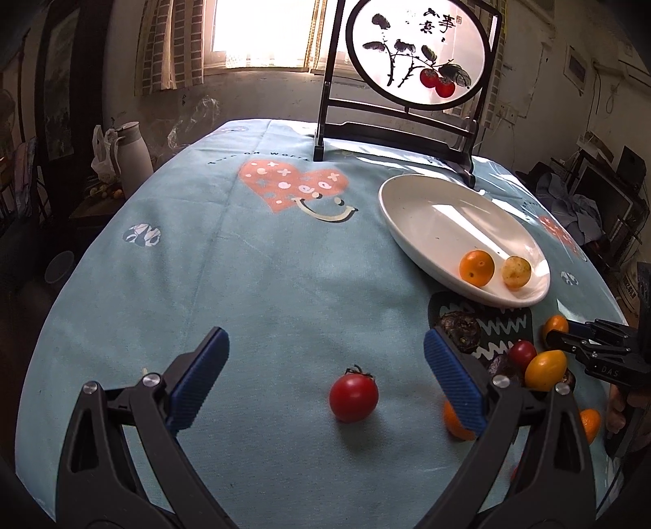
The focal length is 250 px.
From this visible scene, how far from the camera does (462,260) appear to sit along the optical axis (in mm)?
223

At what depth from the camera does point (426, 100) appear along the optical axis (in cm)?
41.2

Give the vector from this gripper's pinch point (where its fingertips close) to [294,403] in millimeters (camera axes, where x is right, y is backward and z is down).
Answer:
(-20, -9, 58)

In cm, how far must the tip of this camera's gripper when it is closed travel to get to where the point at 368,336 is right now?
6.8

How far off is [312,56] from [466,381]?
1124 mm

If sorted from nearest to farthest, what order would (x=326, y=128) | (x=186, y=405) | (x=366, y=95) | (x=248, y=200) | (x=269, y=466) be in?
1. (x=186, y=405)
2. (x=269, y=466)
3. (x=248, y=200)
4. (x=326, y=128)
5. (x=366, y=95)

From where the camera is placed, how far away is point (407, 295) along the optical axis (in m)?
0.219

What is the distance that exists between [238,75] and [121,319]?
1098 millimetres

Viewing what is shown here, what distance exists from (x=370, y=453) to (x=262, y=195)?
0.283 meters

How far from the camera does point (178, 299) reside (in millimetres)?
175

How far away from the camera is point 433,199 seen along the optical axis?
35.7 cm

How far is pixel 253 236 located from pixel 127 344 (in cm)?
15.6

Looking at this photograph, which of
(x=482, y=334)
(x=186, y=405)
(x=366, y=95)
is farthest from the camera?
(x=366, y=95)

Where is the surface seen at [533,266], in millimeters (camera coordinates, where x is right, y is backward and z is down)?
(285, -255, 12)

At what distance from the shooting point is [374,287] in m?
0.220

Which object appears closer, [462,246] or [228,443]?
[228,443]

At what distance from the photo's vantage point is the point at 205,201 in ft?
0.866

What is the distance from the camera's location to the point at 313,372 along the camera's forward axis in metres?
0.157

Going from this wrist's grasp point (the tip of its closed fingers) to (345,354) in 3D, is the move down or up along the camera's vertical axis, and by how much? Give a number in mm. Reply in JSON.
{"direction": "down", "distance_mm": 34}

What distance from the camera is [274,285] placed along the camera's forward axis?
0.670 ft

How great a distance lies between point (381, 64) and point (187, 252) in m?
0.485

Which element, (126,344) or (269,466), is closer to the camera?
(269,466)

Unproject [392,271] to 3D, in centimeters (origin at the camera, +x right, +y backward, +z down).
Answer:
(6.5, -23.8, 1.3)

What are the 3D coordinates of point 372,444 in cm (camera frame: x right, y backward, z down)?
(3.0, -12.3, 11.8)

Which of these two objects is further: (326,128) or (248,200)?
(326,128)

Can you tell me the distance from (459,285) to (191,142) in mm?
1051

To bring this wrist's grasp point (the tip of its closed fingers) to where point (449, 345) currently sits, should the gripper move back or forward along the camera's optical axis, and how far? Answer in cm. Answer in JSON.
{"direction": "back", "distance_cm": 4.0}
